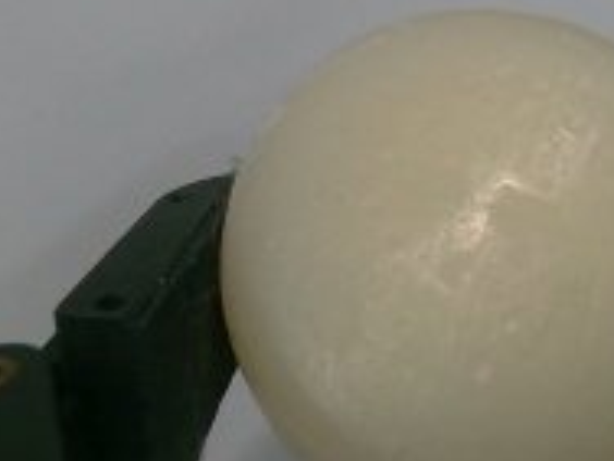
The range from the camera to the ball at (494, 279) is 6.8 cm.
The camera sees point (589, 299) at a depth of 6.7 cm.
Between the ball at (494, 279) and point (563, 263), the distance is 0.7 cm.
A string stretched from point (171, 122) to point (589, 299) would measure 14.6 cm.
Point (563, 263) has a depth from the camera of 6.8 cm.
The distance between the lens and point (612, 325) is 6.6 cm.
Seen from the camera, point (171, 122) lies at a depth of 19.3 cm.
